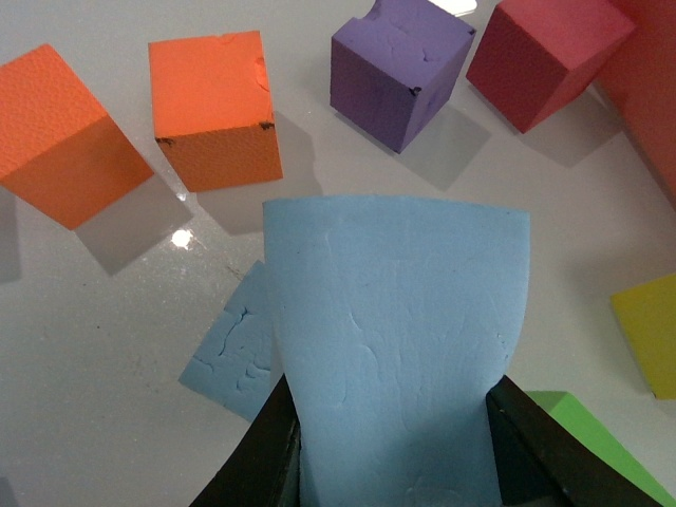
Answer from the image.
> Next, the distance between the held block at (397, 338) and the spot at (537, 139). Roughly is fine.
0.26m
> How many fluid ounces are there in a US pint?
There are 16 US fluid ounces in a US pint.
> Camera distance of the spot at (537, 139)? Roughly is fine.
0.29m
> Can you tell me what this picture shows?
A dark gripper holds a light blue block above a pale, shiny surface scattered with orange, purple, red, yellow, green and blue blocks.
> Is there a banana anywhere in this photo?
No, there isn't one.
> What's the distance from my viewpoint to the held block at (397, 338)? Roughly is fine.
0.08m
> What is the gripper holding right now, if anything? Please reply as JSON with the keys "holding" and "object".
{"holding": true, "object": "light blue block"}
